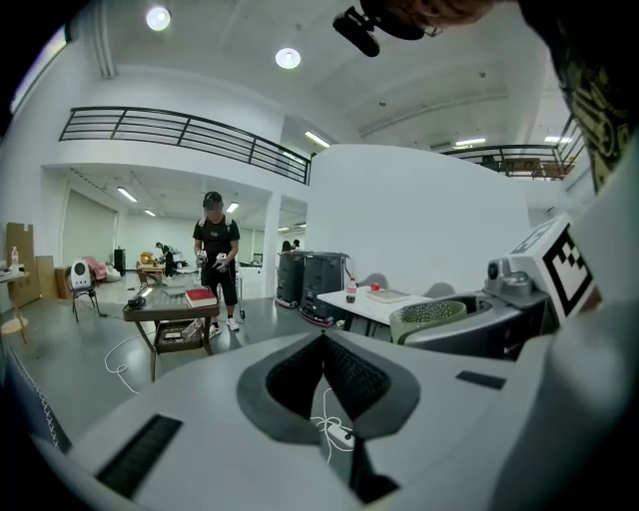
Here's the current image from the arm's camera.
dist pixel (292,163) to pixel (246,202) (metres)?
Answer:
1.85
Is the separation between pixel (266,137) and the camera under 7.6 meters? Reply YES or NO.
Answer:
YES
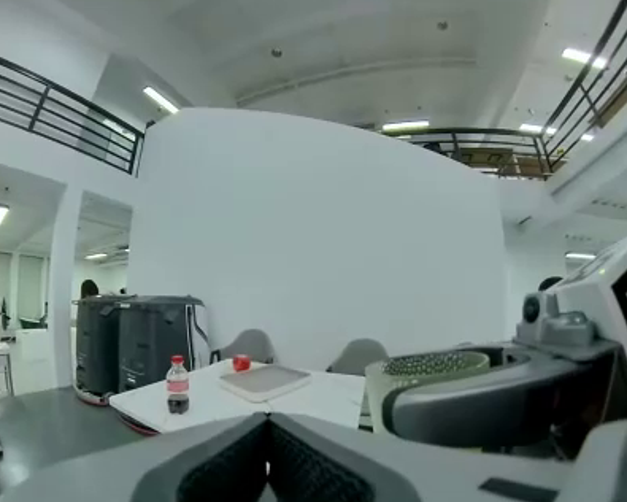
dist pixel (210,343) to pixel (305,180) (metres)?
Answer:
1.78
Is the separation between pixel (386,202) and the camera under 1 meter? Reply YES or NO.
Answer:
NO
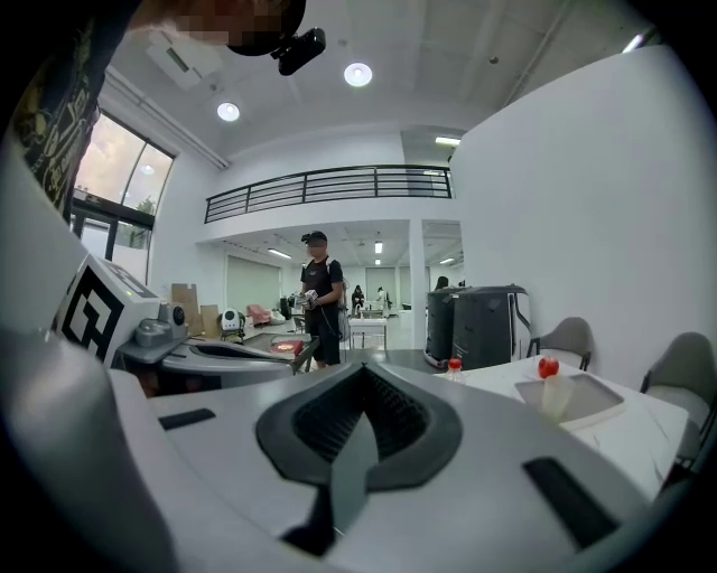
dist pixel (276,274) to pixel (337,210) (metres)?
Answer:
5.51
Is the separation between pixel (381,354) and the camera under 5 meters? Reply YES or NO.
Answer:
YES
